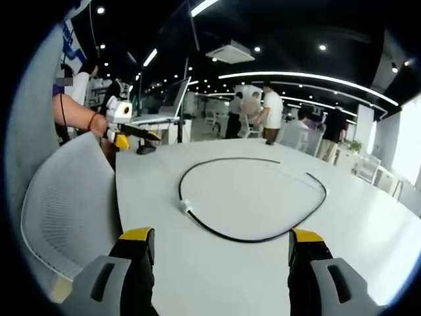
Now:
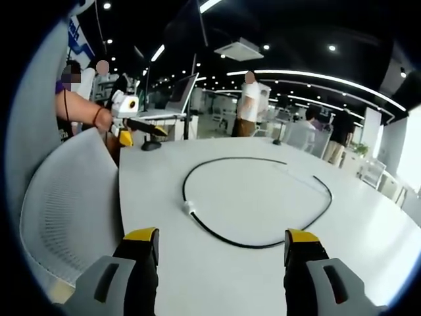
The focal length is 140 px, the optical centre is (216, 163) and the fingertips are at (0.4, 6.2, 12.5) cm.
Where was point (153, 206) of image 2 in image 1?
[150, 206]
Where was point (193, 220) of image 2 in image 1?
[190, 218]
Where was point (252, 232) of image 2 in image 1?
[248, 227]
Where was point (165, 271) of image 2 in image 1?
[160, 270]
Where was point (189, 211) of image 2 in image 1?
[185, 210]
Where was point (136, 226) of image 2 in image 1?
[133, 226]
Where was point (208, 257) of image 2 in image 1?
[206, 252]
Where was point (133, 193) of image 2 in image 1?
[130, 195]
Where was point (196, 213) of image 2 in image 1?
[192, 211]
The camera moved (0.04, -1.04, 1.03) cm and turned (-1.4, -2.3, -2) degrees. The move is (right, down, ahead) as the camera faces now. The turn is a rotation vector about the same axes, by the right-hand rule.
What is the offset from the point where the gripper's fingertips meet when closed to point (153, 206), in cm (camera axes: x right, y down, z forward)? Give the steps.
Same point in image 1: (150, 206)
Lens distortion: too large to triangulate
Depth by eye ≈ 27.3 cm
Right of the camera ≈ -13.8 cm
Down from the camera ≈ 9.3 cm
From the fingertips = (right, down, depth) − fingertips = (-13.8, 9.3, 27.3) − (0.4, 6.2, 12.5) = (-14.2, 3.1, 14.8) cm
Between the fingers? no
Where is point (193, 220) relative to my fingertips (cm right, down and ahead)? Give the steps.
Same point in image 1: (190, 218)
Lens distortion: small
With the camera's turn undone = (190, 218) rotated by (1.4, 2.3, 2) degrees = (194, 213)
Disparity in y = 213 − 220 = -7 px, too small to triangulate
Depth by eye ≈ 25.8 cm
Right of the camera ≈ -4.6 cm
Down from the camera ≈ 11.1 cm
From the fingertips = (right, down, depth) − fingertips = (-4.6, 11.1, 25.8) − (0.4, 6.2, 12.5) = (-5.0, 4.9, 13.3) cm
Between the fingers? no
